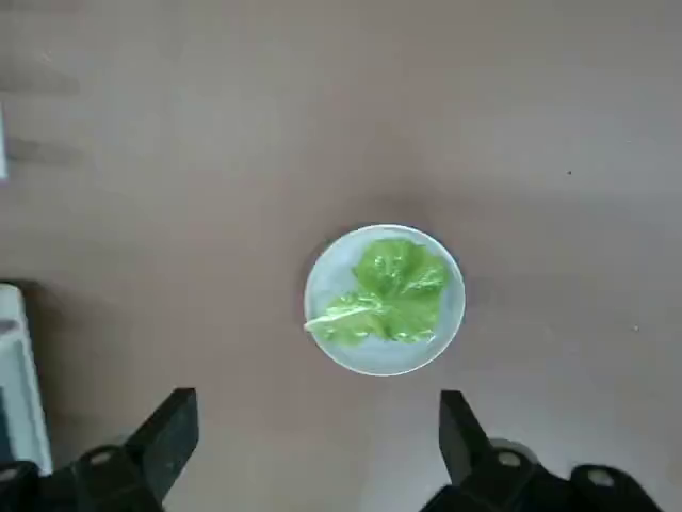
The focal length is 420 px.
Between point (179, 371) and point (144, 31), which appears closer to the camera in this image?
point (144, 31)

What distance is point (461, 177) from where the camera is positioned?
0.463m

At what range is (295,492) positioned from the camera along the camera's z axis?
0.564 meters

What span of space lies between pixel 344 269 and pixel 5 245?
1.297ft

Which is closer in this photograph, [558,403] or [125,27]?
[125,27]

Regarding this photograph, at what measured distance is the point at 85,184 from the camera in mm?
461

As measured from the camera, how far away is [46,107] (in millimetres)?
441

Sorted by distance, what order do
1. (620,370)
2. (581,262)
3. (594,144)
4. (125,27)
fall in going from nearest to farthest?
(125,27)
(594,144)
(581,262)
(620,370)

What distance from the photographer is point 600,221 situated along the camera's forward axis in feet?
1.560

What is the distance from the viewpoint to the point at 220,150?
0.453 m

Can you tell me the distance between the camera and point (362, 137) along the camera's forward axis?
0.451 meters

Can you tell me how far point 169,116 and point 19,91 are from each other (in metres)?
0.159

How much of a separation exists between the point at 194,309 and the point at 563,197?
0.450m

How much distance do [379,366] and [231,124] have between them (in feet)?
1.072

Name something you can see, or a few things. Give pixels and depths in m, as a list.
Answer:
- lettuce [389,291]: 0.484 m
- dish [384,366]: 0.503 m

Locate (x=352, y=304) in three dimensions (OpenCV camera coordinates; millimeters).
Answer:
(11, 50, 486)

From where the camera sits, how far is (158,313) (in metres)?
0.498

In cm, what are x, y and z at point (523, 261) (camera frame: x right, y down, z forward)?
(21.4, 0.0, 48.7)
